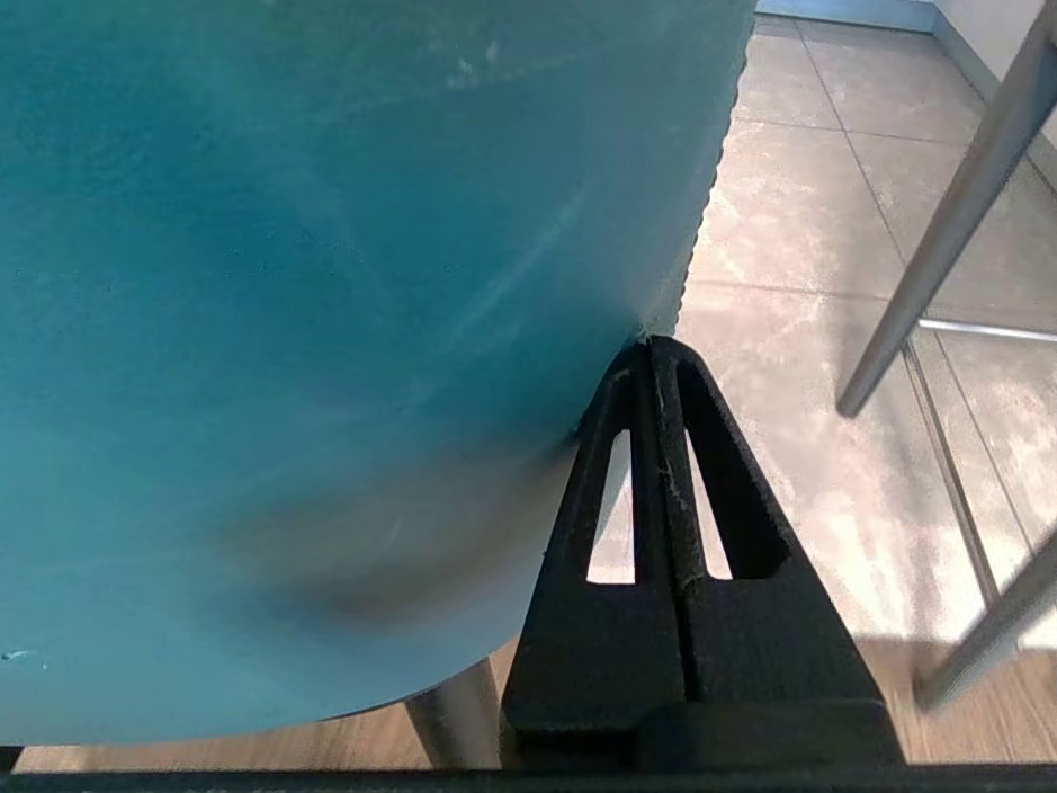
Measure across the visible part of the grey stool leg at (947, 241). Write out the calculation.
Physical size ~ 52.6 cm
Edges: (852, 416), (1054, 47)
Size in pixels = sqrt((1054 - 852)**2 + (416 - 47)**2) = 421 px
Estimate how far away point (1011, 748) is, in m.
0.76
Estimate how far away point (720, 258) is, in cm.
131.2
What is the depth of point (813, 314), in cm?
123.0
